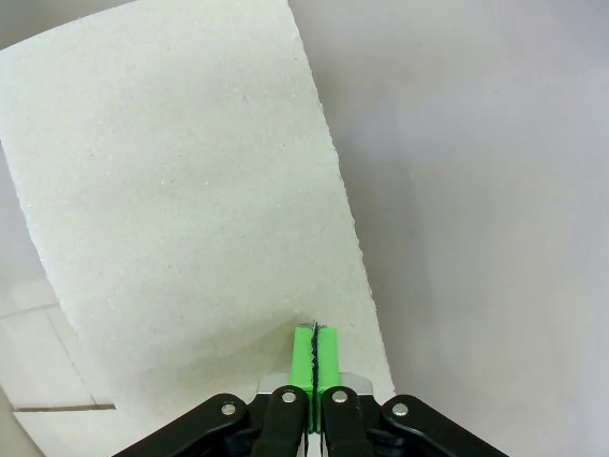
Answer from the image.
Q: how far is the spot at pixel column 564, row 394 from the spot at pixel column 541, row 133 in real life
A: 20.5cm
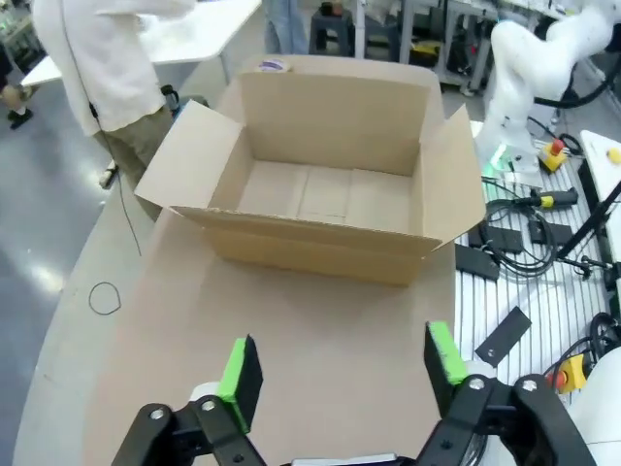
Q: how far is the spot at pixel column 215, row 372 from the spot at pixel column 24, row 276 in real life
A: 197.7cm
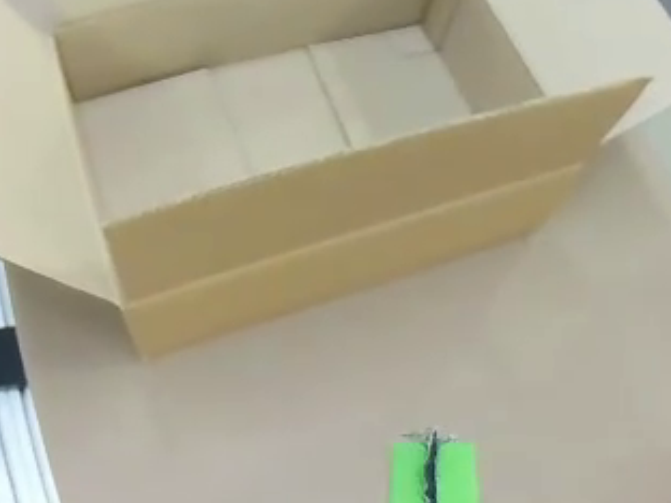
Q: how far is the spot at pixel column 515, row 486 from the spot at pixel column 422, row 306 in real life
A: 15.9cm
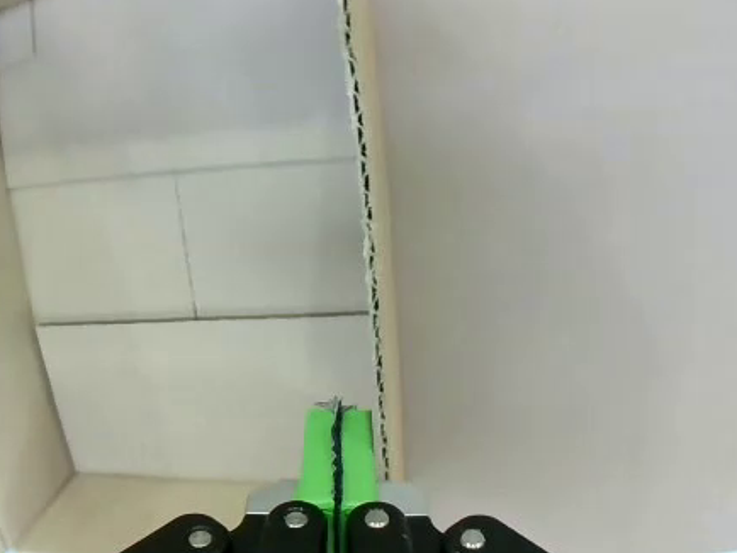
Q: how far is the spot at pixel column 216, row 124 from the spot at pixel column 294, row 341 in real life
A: 14.0cm
